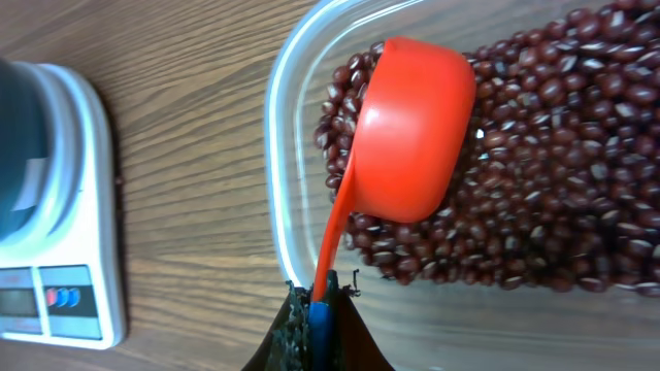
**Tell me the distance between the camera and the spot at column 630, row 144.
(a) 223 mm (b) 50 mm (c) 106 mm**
(c)

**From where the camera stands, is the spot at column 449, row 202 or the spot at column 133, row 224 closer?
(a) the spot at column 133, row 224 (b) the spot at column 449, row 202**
(b)

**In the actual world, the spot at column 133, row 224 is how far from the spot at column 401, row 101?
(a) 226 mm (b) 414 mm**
(a)

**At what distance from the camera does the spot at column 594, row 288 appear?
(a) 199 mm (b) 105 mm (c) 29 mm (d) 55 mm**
(b)

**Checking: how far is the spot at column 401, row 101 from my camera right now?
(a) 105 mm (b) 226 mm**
(a)

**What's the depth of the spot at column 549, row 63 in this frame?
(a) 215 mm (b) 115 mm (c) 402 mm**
(b)

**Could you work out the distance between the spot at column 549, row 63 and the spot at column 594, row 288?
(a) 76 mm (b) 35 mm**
(a)

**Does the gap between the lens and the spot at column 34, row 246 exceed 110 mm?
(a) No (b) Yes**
(b)

